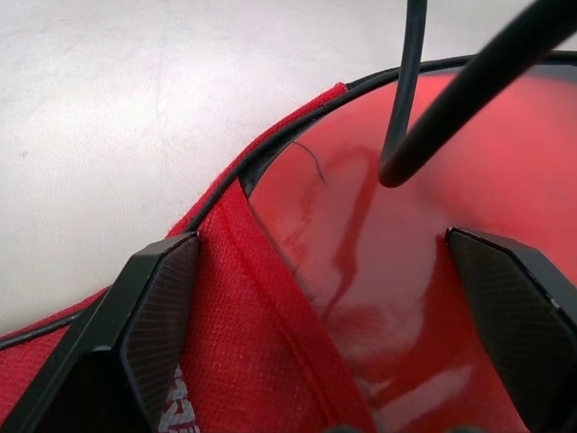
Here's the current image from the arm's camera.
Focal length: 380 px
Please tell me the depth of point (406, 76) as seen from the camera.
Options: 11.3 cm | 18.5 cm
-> 11.3 cm
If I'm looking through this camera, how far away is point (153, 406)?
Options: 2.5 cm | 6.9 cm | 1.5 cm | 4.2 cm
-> 6.9 cm
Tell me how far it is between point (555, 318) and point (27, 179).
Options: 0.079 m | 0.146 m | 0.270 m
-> 0.146 m
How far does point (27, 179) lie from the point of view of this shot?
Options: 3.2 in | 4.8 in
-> 4.8 in
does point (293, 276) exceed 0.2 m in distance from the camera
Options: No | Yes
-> No
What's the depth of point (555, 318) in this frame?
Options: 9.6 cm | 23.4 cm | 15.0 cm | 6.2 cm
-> 6.2 cm
